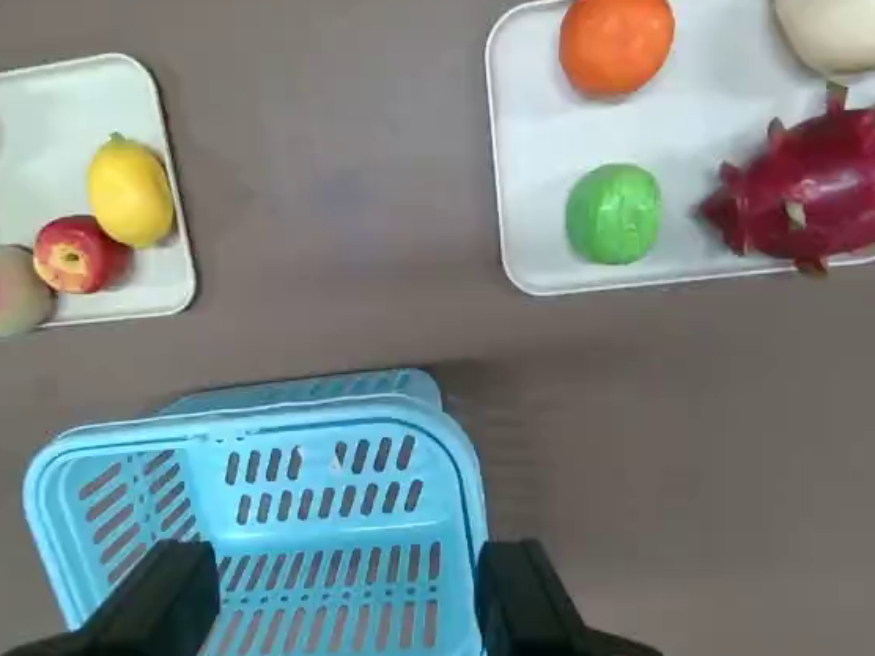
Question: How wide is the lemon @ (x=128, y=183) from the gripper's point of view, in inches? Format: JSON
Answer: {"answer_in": 2.4}

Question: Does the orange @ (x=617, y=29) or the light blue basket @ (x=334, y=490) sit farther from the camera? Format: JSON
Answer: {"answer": "light blue basket"}

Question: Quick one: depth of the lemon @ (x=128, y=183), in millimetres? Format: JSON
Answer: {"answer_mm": 471}

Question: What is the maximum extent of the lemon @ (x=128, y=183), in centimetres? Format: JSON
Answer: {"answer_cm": 8.9}

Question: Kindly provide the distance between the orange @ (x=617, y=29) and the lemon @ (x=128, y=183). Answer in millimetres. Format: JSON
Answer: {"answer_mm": 368}

